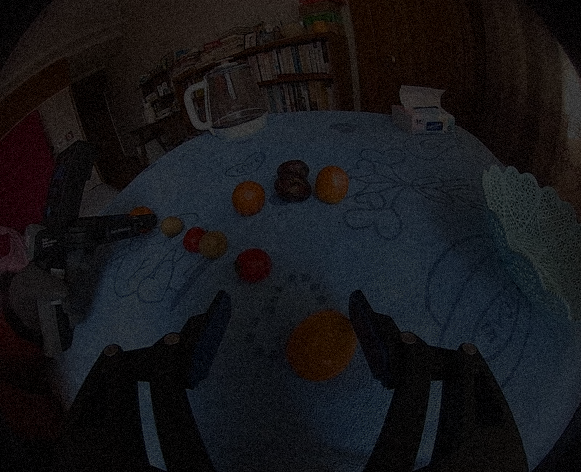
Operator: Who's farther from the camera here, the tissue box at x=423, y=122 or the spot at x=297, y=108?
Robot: The spot at x=297, y=108
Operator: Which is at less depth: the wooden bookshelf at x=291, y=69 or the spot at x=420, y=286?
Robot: The spot at x=420, y=286
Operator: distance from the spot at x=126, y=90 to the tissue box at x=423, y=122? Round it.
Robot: 4.51 meters
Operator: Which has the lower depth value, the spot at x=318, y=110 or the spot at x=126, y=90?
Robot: The spot at x=318, y=110
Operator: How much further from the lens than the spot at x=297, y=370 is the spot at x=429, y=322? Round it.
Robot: 0.02 meters
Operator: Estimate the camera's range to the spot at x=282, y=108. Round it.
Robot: 1.35 meters
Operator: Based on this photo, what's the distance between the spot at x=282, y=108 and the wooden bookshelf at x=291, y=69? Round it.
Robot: 0.30 meters
